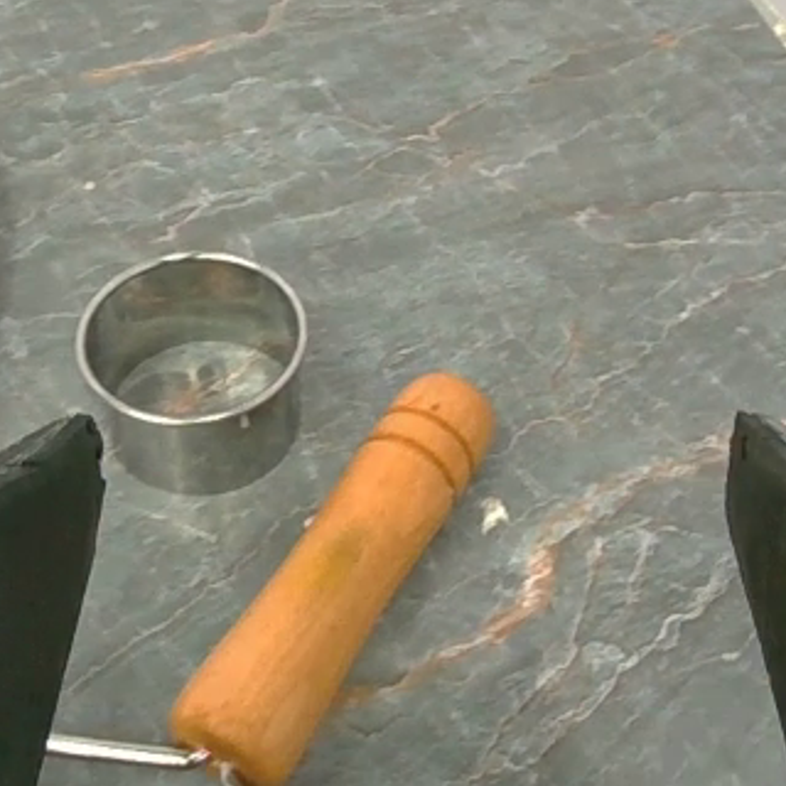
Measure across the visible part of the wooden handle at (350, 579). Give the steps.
Physical span ≈ 2.4 cm
Edge pixels: (297, 545), (386, 602)
Apparent span = √((386 - 297)² + (602 - 545)²) = 106 px
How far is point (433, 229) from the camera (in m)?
0.363
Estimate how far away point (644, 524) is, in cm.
29.0
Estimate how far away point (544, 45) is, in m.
0.443
